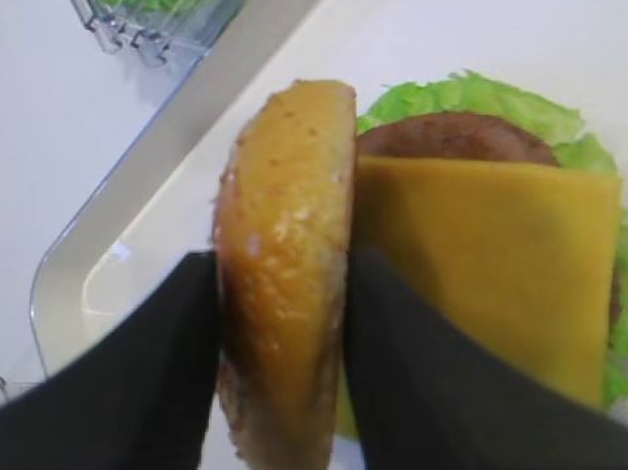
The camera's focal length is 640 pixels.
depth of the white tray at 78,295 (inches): 14
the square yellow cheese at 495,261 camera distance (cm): 16
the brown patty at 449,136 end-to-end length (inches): 2
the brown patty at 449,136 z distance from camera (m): 0.17
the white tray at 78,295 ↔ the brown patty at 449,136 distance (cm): 25
